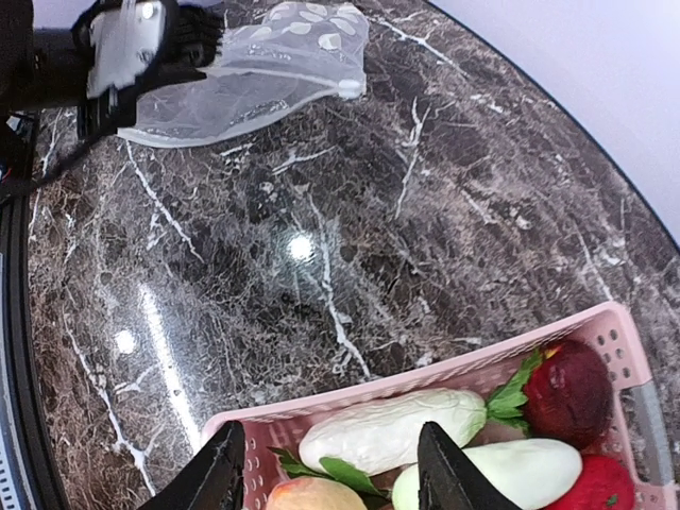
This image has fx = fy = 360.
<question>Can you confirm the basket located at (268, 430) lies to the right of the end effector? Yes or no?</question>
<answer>No</answer>
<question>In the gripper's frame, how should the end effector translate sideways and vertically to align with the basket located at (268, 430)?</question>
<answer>4.9 centimeters to the left, then 14.8 centimeters down</answer>
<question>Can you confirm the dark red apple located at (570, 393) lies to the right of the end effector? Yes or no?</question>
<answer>Yes</answer>
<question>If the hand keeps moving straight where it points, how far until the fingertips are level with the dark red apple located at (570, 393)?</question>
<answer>Roughly 7.3 centimeters</answer>
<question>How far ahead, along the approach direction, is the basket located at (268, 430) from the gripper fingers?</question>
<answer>Roughly 11.3 centimeters</answer>
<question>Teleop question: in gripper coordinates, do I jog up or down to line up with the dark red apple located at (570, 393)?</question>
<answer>Down</answer>
